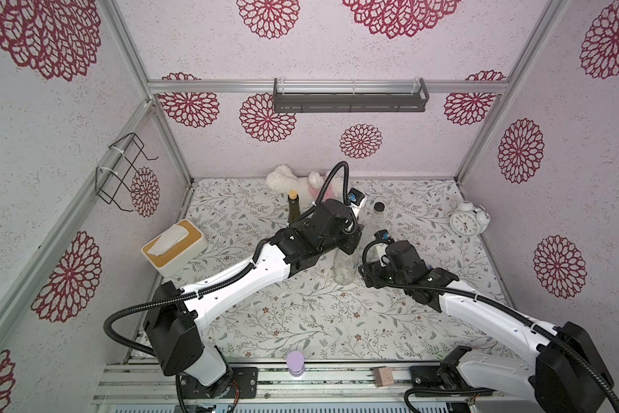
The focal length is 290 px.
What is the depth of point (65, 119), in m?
0.652
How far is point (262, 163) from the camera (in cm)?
121.0
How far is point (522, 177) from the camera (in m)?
0.928
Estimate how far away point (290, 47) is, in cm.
86.9
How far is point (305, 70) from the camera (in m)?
0.925
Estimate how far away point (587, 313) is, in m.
0.713
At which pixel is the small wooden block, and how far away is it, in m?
(383, 377), 0.744 m
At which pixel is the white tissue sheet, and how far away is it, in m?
(174, 234), 0.990 m
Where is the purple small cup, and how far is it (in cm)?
(295, 360), 70.7 cm
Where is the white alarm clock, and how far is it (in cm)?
(468, 220), 99.9 cm
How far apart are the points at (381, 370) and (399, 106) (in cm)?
75.9
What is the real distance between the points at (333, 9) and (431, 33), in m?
0.299
